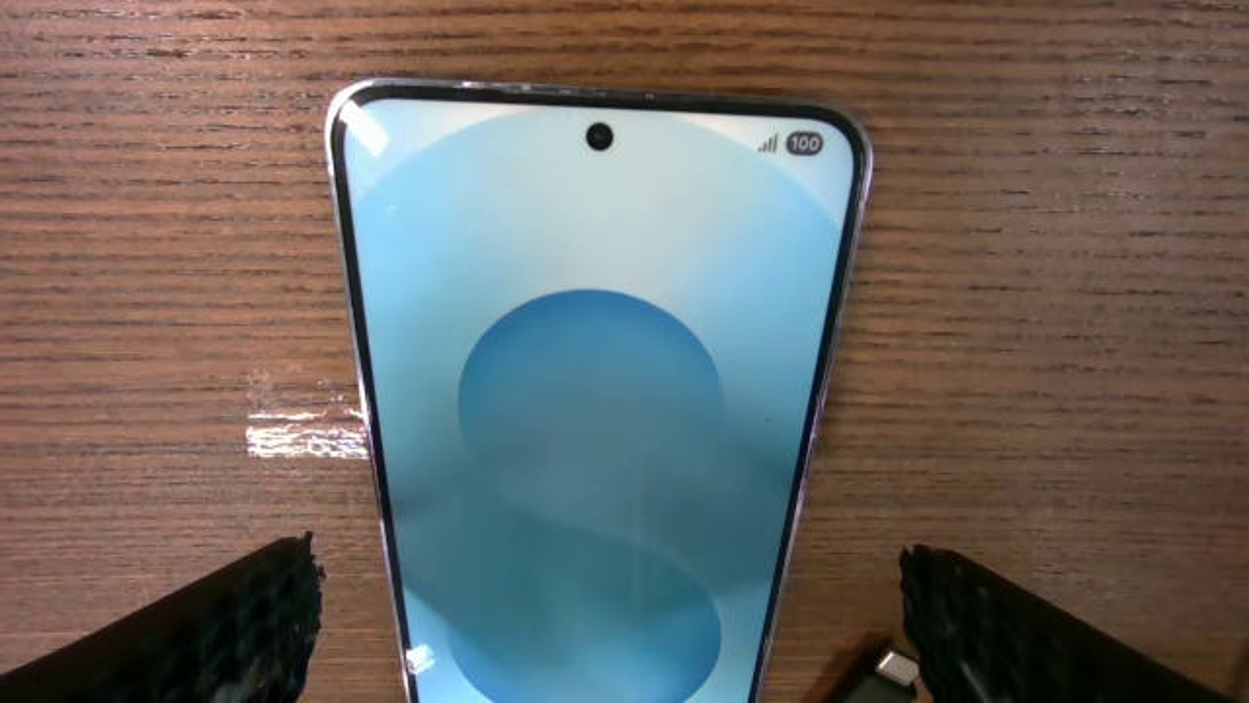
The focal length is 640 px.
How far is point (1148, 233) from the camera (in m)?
0.098
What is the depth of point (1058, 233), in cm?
9.8
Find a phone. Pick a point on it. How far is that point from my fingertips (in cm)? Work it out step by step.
Where the fingertips would meet: at (619, 578), depth: about 9.5 cm
Phone: at (600, 235), depth: about 8.8 cm
Forward = object depth - fingertip depth = 8.8 - 9.5 = -0.7 cm
Right of the fingertips: about -0.3 cm
Down from the fingertips: about -5.0 cm
Straight-line distance = sqrt(forward^2 + right^2 + down^2) = sqrt((-0.7)^2 + (-0.3)^2 + (-5.0)^2) = 5.1 cm
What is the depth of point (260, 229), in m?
0.094
